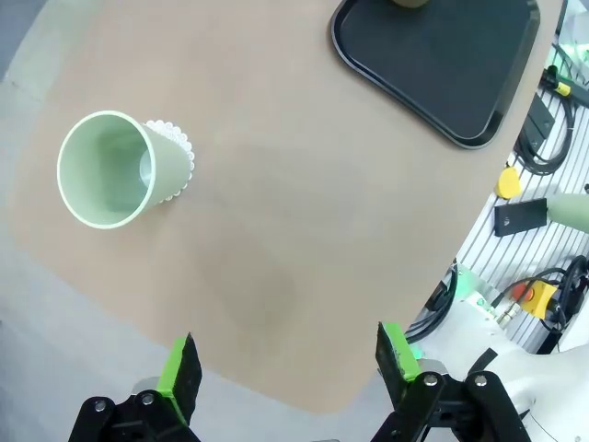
Looking through the camera, point (487, 29) is about fourteen inches away.
The photo places point (331, 238) at a depth of sixteen inches.
Straight-line distance, point (487, 29) to point (61, 399): eighty-one inches.
The depth of point (61, 399) is forty-nine inches.
Between point (542, 307) and point (349, 151), the object deeper in the scene is point (542, 307).
The direct distance between point (349, 151) and point (542, 307) works out to twenty-one inches.
